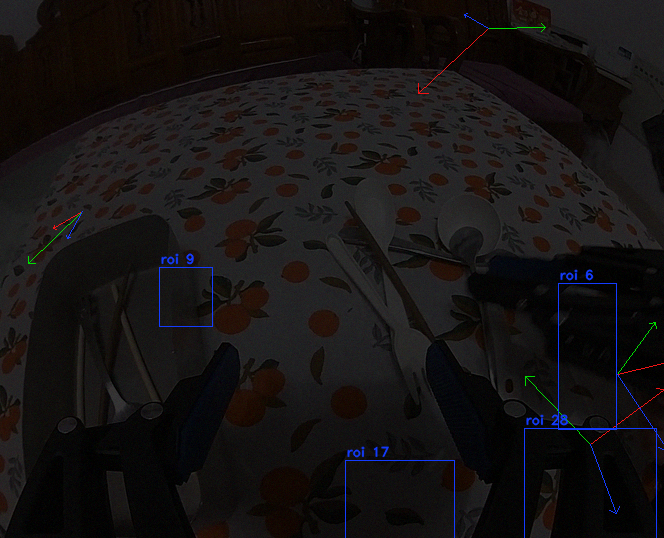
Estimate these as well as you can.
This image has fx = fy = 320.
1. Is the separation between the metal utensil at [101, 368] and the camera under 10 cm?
No
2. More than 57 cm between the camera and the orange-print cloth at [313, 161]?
No
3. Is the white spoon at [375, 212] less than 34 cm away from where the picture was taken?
Yes
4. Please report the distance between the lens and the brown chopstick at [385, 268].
~22.3 cm
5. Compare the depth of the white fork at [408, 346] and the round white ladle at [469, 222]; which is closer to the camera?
The white fork
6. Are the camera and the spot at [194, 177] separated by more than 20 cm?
Yes
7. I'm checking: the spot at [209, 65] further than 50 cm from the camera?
Yes
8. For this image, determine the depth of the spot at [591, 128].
~108.3 cm
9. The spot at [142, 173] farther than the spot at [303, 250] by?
~8.7 cm
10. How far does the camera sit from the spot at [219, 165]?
~33.7 cm
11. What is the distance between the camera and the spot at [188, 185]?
~31.5 cm
